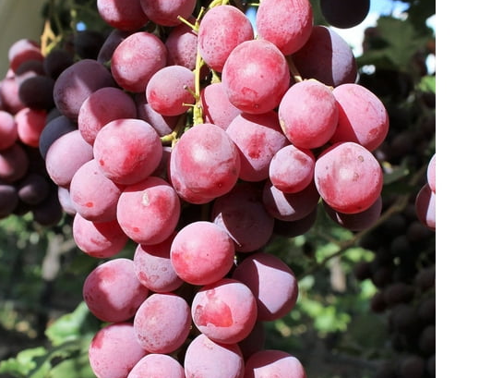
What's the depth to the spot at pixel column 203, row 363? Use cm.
~35.9 centimeters
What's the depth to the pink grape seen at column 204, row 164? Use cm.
~33.7 centimeters
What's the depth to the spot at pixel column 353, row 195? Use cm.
~33.7 centimeters
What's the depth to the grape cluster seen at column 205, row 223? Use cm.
~35.6 centimeters
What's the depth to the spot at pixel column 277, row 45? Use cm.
~34.5 centimeters
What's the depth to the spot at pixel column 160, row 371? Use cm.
~36.7 centimeters
